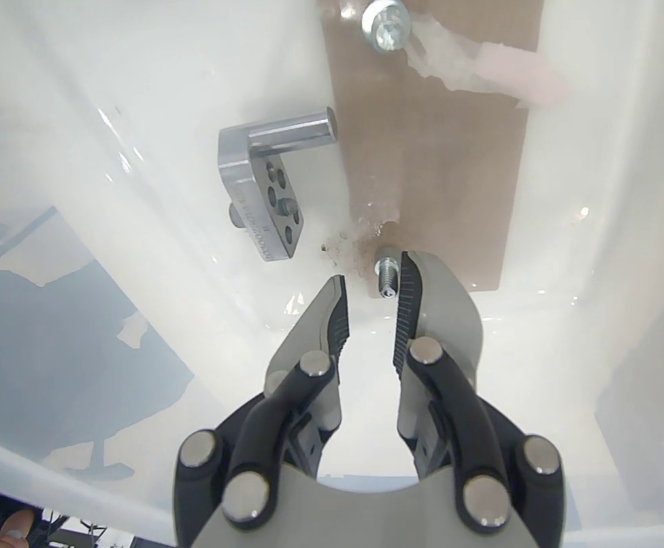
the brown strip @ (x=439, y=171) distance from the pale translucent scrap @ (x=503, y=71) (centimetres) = 4
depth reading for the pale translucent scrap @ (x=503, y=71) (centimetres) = 9
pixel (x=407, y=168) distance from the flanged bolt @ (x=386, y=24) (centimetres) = 4
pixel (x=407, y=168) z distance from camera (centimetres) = 11
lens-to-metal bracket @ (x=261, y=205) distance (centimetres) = 10
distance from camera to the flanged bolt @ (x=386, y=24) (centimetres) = 8
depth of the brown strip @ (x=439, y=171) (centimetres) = 11
